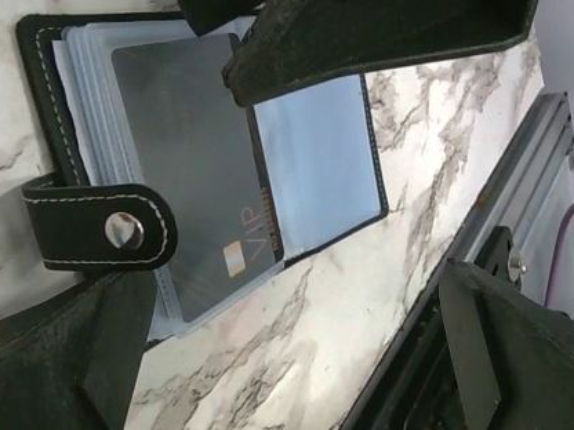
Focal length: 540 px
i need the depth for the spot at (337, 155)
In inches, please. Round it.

~9 inches

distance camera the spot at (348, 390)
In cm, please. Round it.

~27 centimetres

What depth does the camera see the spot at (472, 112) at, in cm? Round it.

~38 centimetres

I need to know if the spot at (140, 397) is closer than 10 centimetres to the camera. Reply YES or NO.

NO

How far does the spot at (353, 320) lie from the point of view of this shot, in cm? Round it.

~27 centimetres

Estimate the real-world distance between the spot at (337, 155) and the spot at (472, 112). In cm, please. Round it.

~18 centimetres

